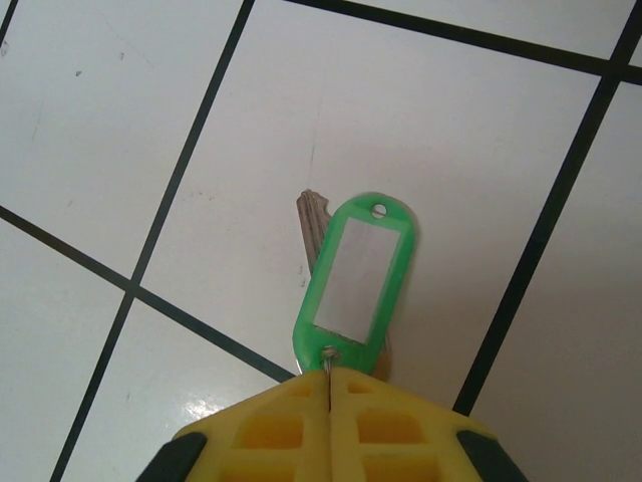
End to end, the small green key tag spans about 4.1 cm.
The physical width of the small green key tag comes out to 2.2 cm.
